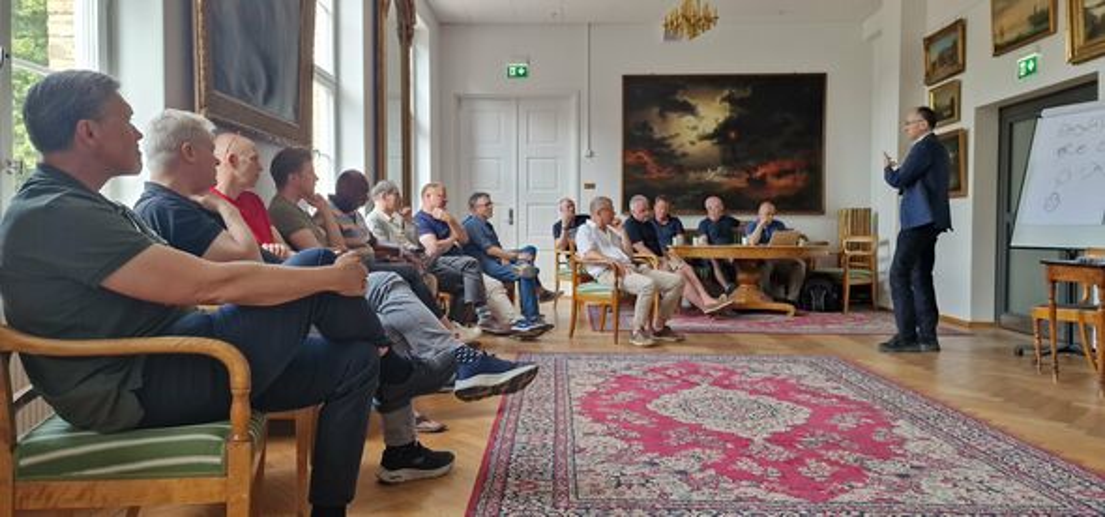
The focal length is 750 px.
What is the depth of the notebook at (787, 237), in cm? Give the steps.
Opposite edges: (769, 239), (802, 239)
Actual size ~ 32.1 cm
Size in pixels = 802 - 769 = 33 px
Distance from the camera = focal length * actual size / size in pixels = 750 * 32.1 / 33 = 729.5 cm
